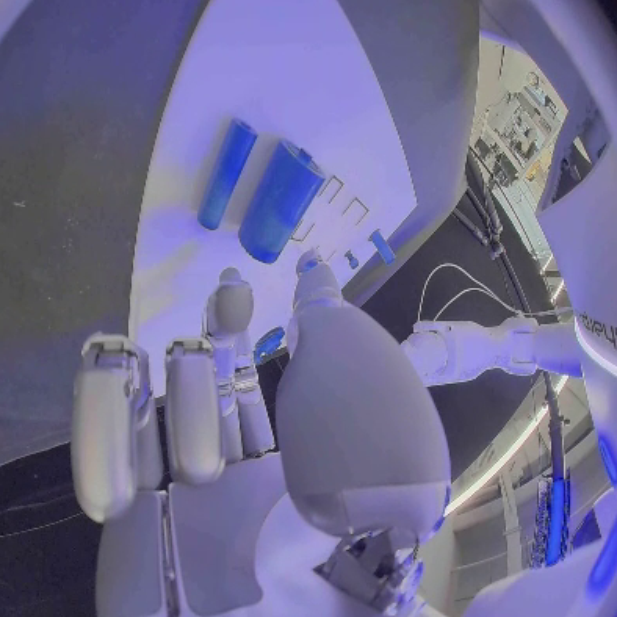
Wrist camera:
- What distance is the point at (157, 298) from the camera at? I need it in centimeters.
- 13.5 cm
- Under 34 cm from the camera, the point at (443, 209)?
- no
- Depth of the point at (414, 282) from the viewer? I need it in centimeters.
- 70.9 cm
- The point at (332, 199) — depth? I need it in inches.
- 6.7 in
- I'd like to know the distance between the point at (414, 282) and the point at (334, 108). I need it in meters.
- 0.688 m
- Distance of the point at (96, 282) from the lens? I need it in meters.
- 0.090 m
